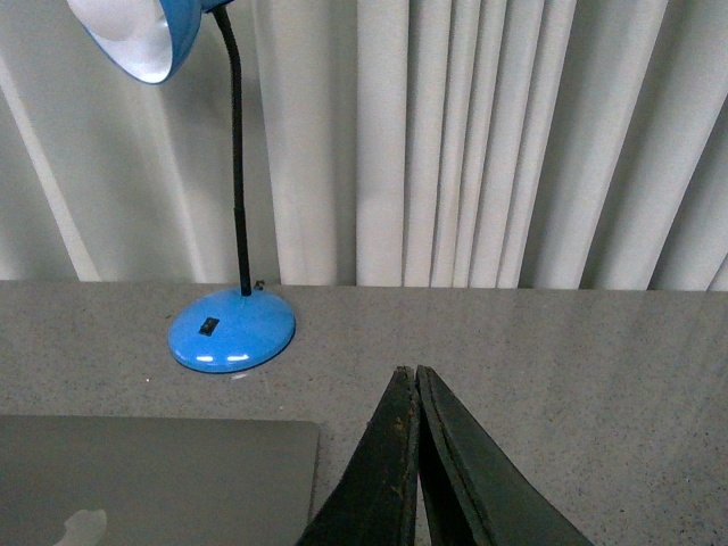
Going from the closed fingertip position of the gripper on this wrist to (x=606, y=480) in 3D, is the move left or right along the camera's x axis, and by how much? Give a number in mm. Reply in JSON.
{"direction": "right", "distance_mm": 185}

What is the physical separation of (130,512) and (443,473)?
1.125ft

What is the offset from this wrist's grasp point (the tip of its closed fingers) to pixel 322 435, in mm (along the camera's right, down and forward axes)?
(-45, 115, 297)

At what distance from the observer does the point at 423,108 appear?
1.532 ft

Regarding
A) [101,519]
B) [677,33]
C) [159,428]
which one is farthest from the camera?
[677,33]

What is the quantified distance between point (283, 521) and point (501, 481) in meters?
0.31

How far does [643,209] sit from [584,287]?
137 millimetres

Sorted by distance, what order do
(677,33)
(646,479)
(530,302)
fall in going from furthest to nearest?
(530,302), (677,33), (646,479)

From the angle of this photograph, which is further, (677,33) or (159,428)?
(677,33)

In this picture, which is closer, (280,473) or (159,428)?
(280,473)

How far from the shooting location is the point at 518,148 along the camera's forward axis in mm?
487

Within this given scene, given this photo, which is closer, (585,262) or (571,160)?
(571,160)

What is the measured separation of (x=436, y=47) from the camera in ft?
1.41

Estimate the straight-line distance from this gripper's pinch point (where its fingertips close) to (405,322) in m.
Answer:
0.44

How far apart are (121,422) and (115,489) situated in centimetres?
7.0

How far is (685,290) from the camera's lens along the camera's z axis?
595 millimetres

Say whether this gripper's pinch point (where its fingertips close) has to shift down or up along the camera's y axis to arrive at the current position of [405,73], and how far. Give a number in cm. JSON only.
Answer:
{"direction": "up", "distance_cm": 22.6}

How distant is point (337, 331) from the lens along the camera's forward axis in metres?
0.52

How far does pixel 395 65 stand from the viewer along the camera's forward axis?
1.450 ft

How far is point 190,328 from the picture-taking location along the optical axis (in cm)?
49.6

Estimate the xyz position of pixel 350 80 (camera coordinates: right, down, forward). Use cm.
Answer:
(-1.5, -21.9, 49.9)

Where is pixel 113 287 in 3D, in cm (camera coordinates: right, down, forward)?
(-34.0, 1.2, 60.8)

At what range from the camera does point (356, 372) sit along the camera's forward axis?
46.5 cm

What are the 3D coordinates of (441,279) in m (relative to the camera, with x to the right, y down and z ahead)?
(0.102, 0.001, 0.597)

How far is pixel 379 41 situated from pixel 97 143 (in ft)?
1.16

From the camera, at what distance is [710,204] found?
0.54m

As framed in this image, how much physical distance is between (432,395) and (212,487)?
32.2cm
